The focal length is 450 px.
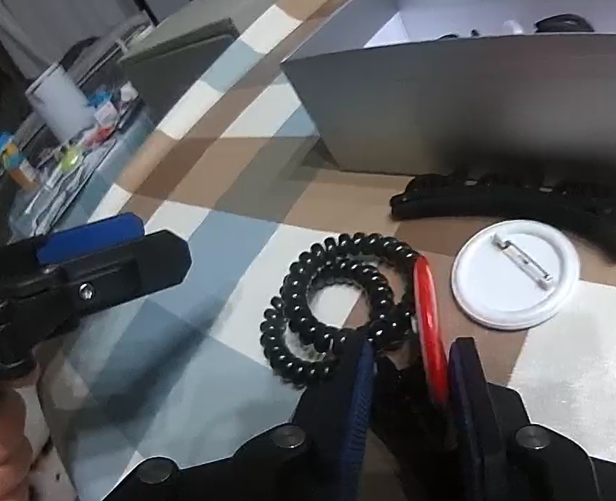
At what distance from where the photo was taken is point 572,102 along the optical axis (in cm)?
11.4

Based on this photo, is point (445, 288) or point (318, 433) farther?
point (445, 288)

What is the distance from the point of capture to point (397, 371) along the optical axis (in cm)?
13.2

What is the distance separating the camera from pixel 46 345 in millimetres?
277

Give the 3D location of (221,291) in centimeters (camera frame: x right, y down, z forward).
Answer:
(-4.1, 1.9, 20.9)

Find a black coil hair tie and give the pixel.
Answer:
(327, 303)

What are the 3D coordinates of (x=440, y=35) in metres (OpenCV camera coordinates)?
(0.070, -0.122, 0.224)

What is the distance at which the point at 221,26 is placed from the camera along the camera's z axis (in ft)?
1.457

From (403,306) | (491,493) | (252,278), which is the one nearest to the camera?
(491,493)

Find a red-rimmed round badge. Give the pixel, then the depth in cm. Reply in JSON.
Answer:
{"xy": [427, 333], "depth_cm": 12.3}

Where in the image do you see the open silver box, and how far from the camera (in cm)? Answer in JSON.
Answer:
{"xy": [532, 123], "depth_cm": 13.0}

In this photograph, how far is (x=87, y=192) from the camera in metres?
0.784

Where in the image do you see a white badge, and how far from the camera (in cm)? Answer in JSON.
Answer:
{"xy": [516, 274], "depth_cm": 13.3}

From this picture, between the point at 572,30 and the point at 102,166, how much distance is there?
839mm

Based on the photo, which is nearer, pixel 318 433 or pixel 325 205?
pixel 318 433

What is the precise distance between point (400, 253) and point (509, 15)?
0.465 ft

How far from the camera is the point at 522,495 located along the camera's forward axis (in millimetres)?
61

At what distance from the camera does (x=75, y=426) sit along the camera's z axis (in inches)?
8.12

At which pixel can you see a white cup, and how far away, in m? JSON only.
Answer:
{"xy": [52, 93], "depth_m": 1.029}

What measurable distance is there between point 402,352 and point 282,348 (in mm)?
45

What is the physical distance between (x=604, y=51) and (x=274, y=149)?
7.97 inches

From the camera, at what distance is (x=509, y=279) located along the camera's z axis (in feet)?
0.436
